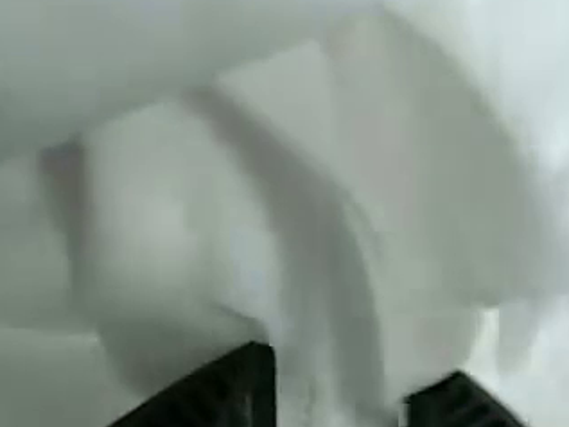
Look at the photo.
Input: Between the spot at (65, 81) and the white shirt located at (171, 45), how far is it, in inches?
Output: 0.7
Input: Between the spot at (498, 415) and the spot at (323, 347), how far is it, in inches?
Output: 1.3
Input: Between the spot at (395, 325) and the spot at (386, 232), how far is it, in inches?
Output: 0.6
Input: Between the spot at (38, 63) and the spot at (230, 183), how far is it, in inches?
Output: 1.3
